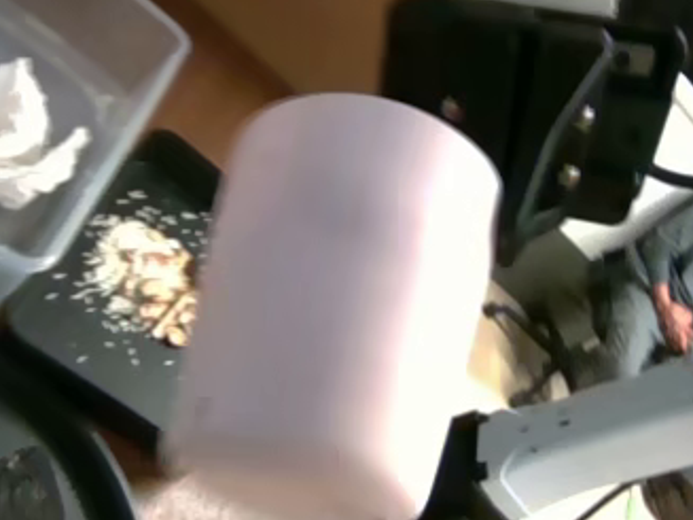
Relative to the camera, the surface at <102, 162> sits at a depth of 503 millimeters.
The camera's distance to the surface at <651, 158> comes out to 230 millimeters.
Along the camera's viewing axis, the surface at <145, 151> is 650 millimeters out.
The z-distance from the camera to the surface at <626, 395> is 435 millimeters.
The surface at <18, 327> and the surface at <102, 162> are 130 millimeters apart.
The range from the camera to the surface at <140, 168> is 647 millimeters.
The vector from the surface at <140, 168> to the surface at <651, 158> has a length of 512 millimeters.
